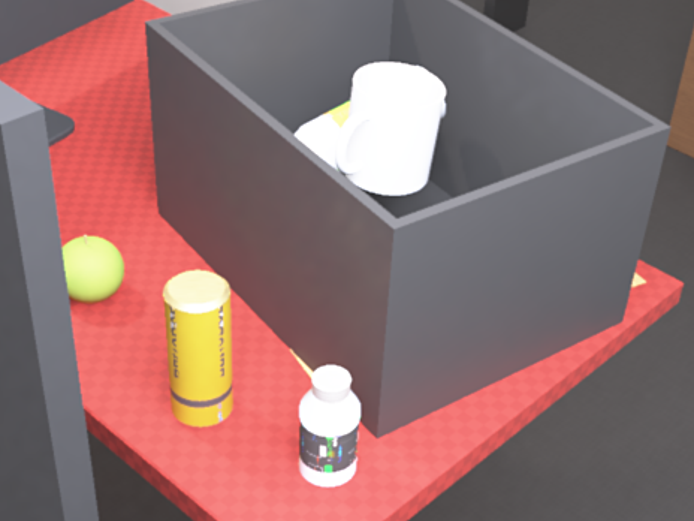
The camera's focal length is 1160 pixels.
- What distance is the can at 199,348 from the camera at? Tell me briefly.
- 94 centimeters, roughly.
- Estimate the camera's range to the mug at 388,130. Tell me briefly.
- Roughly 105 centimeters from the viewpoint.
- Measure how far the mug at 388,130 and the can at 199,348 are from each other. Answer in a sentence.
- They're about 27 centimeters apart.
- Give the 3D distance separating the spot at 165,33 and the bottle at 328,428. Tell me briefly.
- Roughly 42 centimeters.
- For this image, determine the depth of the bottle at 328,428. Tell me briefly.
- Estimated at 91 centimeters.
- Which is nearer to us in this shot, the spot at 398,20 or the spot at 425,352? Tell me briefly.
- The spot at 425,352, by the look of it.
